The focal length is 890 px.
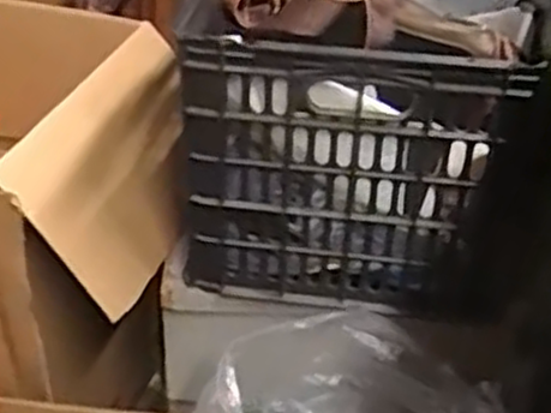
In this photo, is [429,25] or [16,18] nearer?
[429,25]

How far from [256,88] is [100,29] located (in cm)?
42.2

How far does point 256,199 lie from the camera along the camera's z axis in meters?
0.851

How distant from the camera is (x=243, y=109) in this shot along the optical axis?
80.0 cm

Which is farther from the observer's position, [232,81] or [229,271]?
[229,271]

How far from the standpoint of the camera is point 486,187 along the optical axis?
2.648ft

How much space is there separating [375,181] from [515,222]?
132mm

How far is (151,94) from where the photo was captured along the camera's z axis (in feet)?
3.431

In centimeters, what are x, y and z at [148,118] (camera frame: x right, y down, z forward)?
(-14.6, -10.2, 103.1)

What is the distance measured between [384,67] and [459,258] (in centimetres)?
20.5

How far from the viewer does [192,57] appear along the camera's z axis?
0.776 meters

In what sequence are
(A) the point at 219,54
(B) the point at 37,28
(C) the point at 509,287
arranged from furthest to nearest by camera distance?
(B) the point at 37,28, (C) the point at 509,287, (A) the point at 219,54

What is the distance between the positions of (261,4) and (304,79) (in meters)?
0.138

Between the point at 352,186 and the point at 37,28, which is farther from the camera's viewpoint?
the point at 37,28

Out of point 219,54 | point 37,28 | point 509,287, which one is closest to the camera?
point 219,54

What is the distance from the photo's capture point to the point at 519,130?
2.512 ft

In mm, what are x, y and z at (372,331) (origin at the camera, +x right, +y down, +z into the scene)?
(92, 118, 841)

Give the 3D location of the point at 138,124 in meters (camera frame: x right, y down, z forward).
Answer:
(-0.156, -0.094, 1.024)

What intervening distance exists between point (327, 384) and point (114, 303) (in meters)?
0.225

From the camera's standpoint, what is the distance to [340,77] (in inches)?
30.43

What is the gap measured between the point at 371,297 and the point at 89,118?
1.242ft

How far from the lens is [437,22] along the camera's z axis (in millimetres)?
835

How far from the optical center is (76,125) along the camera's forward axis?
1.004m
